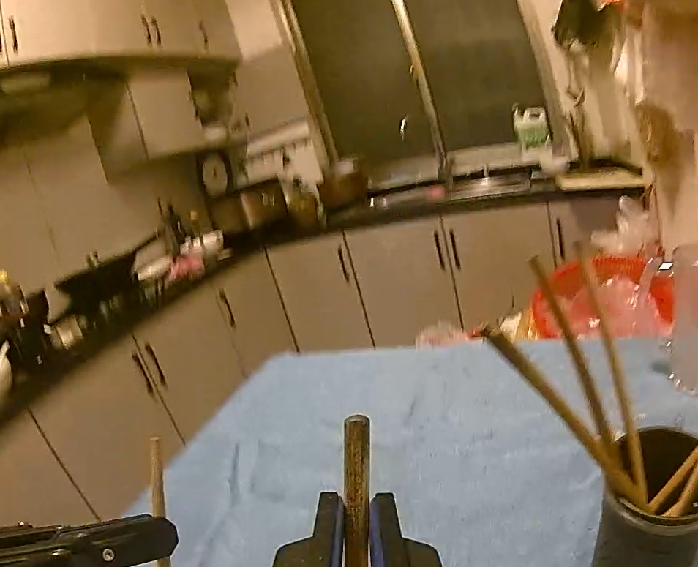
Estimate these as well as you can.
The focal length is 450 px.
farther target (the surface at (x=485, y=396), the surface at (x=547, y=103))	The surface at (x=547, y=103)
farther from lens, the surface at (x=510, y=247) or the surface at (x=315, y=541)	The surface at (x=510, y=247)
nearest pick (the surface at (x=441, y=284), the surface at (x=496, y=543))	The surface at (x=496, y=543)
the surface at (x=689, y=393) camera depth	369 mm
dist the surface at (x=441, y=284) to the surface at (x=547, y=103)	1016 mm
